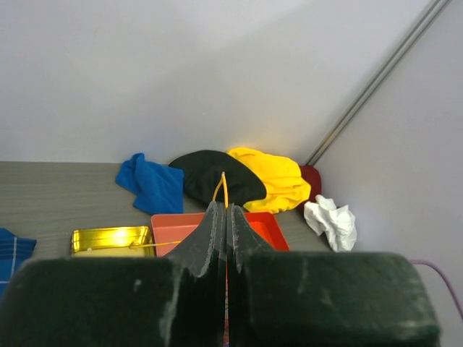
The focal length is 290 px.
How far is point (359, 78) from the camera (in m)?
0.890
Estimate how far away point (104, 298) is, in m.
0.031
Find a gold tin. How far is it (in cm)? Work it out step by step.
Pixel: (103, 241)
Endpoints: (71, 241), (153, 241)
Apparent size = 153 - 71 = 82 px
True size ≈ 17.5 cm
Depth = focal length × true size / apparent size = 290 × 17.5 / 82 = 61.9 cm
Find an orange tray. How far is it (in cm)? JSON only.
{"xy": [171, 228], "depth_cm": 76.2}
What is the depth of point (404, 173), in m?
0.833
